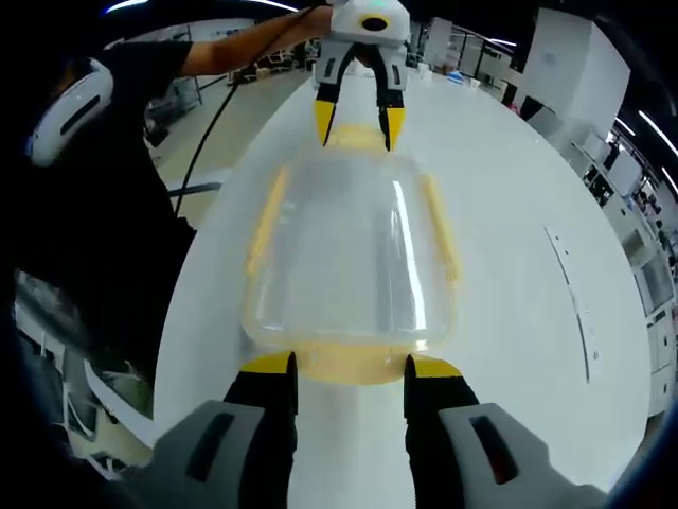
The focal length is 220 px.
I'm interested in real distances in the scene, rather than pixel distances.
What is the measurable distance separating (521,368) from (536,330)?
58mm

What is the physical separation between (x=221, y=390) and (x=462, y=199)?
397 mm

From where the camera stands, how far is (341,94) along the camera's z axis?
58.0 centimetres

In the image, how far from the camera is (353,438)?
143 millimetres

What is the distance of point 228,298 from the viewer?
20.5cm

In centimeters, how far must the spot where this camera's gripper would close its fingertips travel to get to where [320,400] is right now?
8.2

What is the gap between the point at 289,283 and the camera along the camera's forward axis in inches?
8.17

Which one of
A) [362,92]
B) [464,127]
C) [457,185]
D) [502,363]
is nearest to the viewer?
[502,363]

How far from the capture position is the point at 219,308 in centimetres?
19.8

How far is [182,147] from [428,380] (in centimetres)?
327.9

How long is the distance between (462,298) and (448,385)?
168mm

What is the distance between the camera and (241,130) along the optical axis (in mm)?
2099

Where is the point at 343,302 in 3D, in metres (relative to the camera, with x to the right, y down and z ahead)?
(-0.007, 0.041, 0.206)

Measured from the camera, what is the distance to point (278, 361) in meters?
0.09

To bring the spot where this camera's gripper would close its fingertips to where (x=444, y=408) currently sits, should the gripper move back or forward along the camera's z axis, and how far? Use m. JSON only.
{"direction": "back", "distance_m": 0.067}

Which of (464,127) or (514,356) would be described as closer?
(514,356)

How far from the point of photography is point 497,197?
0.33 m

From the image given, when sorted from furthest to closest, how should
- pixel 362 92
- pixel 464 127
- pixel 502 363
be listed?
pixel 362 92, pixel 464 127, pixel 502 363

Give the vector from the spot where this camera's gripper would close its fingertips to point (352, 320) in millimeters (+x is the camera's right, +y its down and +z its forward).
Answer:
(-10, 1, 70)

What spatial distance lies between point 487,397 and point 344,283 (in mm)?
191

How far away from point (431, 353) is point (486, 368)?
0.220ft

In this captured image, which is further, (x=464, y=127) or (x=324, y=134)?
(x=464, y=127)

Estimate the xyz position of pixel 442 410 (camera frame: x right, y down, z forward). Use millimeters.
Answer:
(31, 52, 59)

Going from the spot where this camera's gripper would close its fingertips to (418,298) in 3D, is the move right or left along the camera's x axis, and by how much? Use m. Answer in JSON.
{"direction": "right", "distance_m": 0.057}

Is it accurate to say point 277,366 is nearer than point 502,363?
Yes

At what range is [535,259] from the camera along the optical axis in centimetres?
25.9

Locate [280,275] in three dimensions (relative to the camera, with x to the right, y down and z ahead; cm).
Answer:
(-6.9, 1.6, 21.1)
